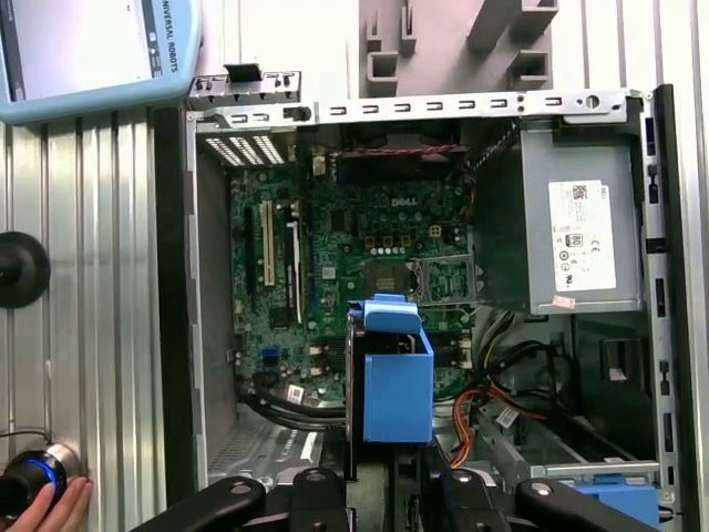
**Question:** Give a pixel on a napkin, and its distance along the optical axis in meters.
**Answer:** not visible

**Question:** the teach pendant further than 0.18 m from cam
Answer yes or no.
**Answer:** yes

